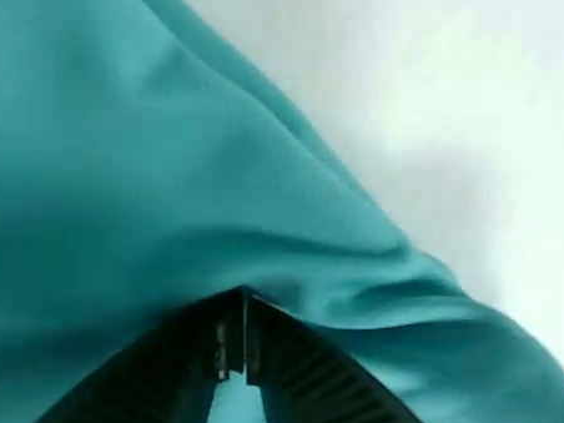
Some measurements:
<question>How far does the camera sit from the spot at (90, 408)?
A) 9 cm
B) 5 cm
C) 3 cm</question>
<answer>A)</answer>
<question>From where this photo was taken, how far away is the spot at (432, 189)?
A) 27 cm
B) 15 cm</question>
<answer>B)</answer>
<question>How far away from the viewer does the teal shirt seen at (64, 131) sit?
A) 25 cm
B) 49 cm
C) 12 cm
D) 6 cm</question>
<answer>C)</answer>
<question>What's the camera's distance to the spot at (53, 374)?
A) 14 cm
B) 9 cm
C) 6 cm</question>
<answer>A)</answer>
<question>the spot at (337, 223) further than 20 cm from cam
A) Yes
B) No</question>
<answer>B)</answer>
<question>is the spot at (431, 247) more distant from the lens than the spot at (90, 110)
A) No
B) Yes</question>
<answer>B)</answer>
